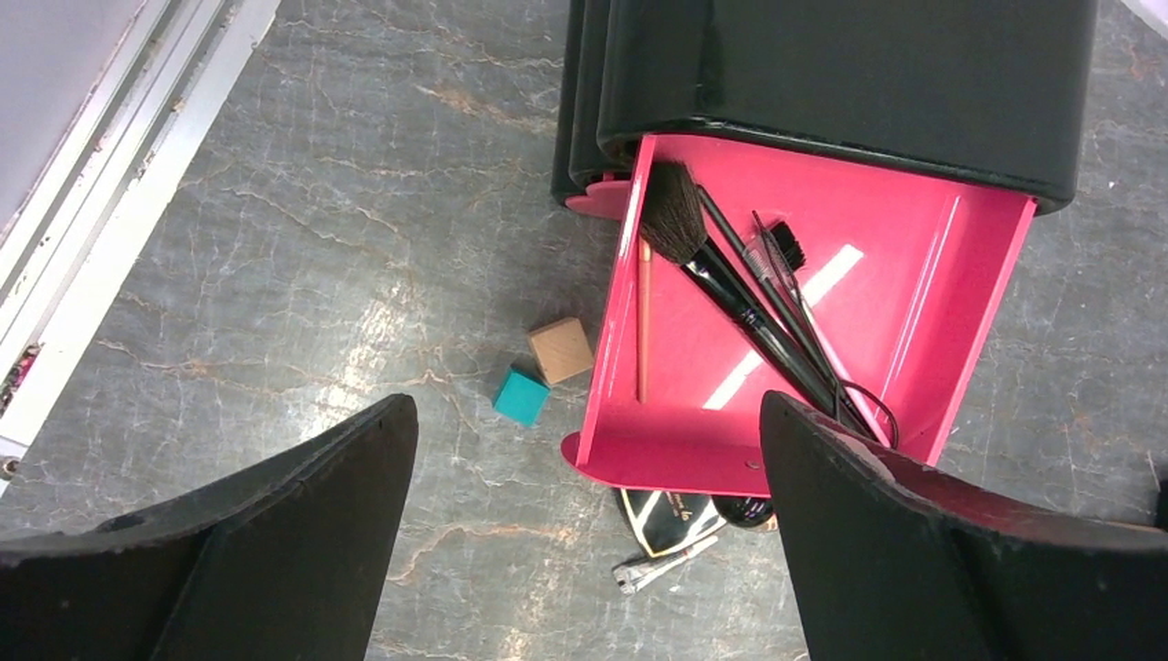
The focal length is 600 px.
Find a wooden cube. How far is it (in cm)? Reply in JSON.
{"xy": [561, 350], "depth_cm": 33.9}
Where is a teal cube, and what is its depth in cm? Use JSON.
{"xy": [521, 398], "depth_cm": 34.2}
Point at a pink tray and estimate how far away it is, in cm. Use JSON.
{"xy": [911, 240], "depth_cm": 27.2}
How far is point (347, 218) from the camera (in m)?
0.339
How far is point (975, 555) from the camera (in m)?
0.066
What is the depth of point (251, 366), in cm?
33.2
